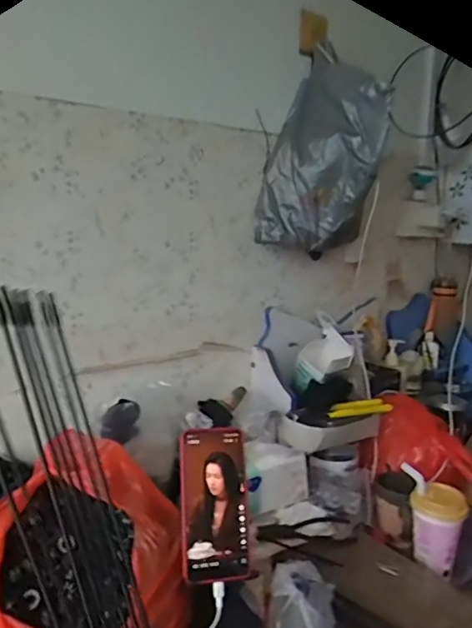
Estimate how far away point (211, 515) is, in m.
0.57
